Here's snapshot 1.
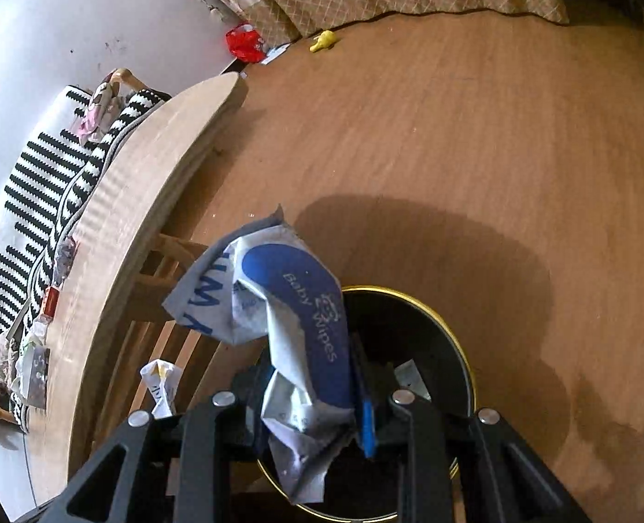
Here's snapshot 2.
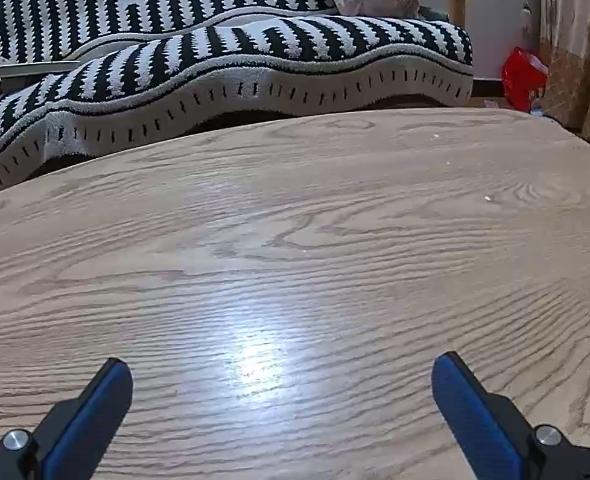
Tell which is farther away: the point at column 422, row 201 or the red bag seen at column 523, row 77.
red bag seen at column 523, row 77
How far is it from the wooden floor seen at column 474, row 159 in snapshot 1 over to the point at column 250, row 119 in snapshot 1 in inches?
41.4
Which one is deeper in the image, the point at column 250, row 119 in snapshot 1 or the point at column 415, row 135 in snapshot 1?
point at column 250, row 119 in snapshot 1
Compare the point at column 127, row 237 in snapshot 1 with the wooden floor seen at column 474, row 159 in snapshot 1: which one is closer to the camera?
point at column 127, row 237 in snapshot 1
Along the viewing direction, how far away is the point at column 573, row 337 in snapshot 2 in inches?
6.7
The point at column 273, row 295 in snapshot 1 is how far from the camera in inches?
3.4
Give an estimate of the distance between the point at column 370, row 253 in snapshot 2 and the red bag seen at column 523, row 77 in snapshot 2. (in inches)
81.5
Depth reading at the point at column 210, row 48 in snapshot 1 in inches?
59.9
